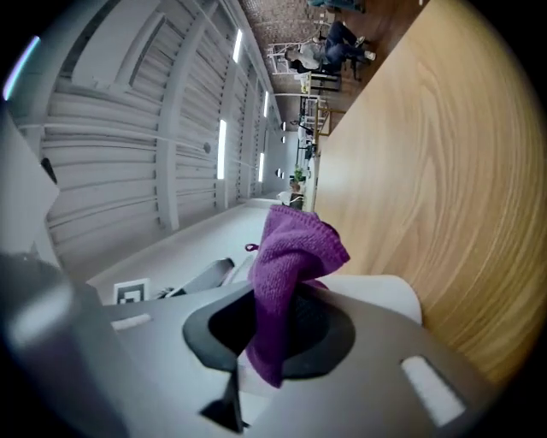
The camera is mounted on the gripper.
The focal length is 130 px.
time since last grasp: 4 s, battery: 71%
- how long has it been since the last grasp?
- 4 s
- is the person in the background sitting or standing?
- sitting
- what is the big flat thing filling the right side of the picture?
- a wooden table
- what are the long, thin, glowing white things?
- ceiling lights
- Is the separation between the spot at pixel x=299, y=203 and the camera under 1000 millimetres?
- no
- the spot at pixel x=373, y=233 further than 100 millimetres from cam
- yes
